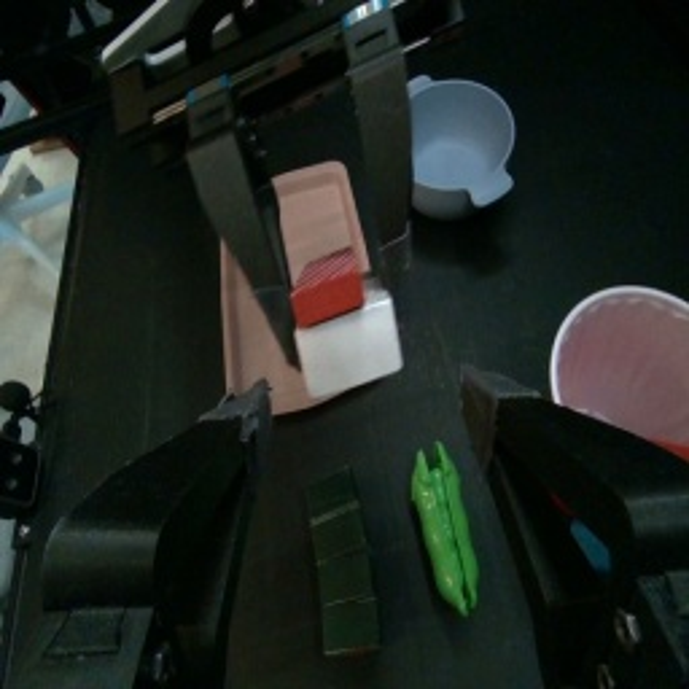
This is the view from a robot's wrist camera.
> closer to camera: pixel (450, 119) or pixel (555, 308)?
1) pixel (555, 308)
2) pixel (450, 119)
1)
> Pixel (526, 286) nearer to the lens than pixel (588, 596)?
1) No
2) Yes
1)
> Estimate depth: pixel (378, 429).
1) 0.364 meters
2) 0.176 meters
1)
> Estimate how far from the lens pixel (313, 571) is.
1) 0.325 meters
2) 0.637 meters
1)
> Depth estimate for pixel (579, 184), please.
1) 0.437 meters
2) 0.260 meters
1)
